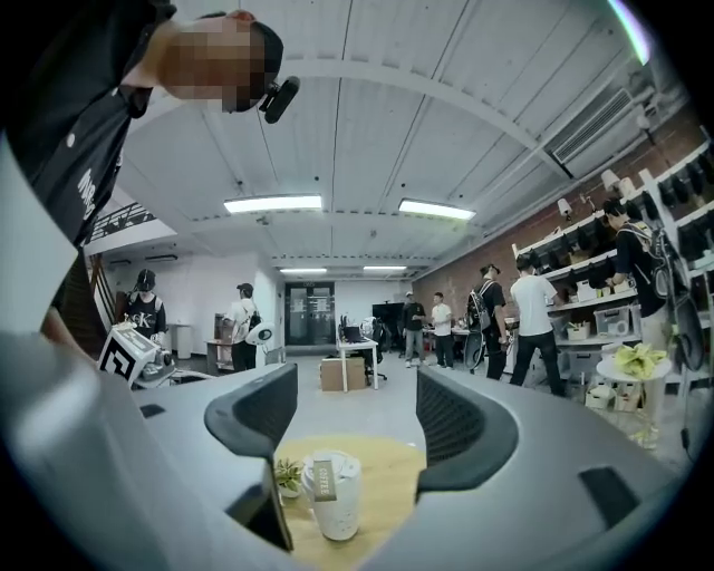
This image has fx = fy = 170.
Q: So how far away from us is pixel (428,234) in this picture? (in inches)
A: Around 137.8 in
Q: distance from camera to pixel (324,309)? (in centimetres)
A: Around 541.7 cm
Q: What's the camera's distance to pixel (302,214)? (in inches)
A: Around 103.6 in
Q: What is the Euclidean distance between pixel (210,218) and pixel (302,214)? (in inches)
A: Around 67.5 in
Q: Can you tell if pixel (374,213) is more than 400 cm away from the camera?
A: No
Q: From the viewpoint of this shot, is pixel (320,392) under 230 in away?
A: Yes
